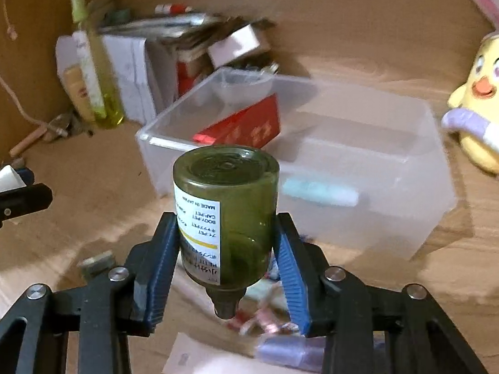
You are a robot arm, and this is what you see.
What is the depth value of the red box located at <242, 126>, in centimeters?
Relative to the camera, the red box located at <242, 126> sits at a depth of 28.3 centimeters.
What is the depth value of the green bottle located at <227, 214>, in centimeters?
Relative to the camera, the green bottle located at <227, 214> sits at a depth of 9.3 centimeters.
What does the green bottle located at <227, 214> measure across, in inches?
The real-world width of the green bottle located at <227, 214> is close to 1.4 inches.
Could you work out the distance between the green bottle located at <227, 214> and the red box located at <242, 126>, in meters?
The real-world distance between the green bottle located at <227, 214> and the red box located at <242, 126> is approximately 0.196 meters.
